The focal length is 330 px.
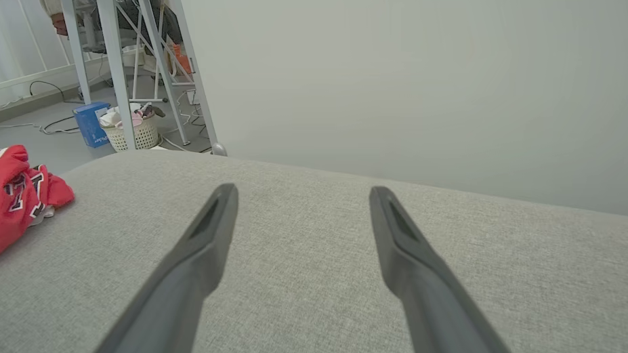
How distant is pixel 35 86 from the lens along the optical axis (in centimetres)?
251.8

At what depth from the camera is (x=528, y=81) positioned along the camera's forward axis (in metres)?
0.445

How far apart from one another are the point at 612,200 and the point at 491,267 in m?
0.357

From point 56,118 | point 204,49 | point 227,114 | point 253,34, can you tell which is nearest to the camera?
point 253,34

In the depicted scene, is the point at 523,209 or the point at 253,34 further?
the point at 253,34

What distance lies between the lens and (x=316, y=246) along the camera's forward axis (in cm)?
27.6

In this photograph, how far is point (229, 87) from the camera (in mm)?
709

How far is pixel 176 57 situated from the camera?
2.559 meters

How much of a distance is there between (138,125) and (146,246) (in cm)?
130.1

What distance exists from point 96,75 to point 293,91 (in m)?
2.994

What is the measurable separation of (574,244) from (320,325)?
210 millimetres

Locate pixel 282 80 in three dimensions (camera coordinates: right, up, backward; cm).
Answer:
(-6.0, 18.5, -63.1)

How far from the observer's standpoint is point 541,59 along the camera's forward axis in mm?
426

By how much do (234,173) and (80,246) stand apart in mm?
183

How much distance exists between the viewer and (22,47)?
7.760 feet

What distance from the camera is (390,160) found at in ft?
1.985

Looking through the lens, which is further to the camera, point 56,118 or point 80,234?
point 56,118

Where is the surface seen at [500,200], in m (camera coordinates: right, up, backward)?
(0.186, -0.024, -0.344)

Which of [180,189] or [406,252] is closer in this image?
[406,252]

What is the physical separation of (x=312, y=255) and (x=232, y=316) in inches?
3.00

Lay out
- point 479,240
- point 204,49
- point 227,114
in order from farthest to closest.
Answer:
point 227,114
point 204,49
point 479,240

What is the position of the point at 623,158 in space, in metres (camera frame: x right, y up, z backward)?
(0.396, 0.023, -0.437)

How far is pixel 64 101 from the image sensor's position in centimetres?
260.2
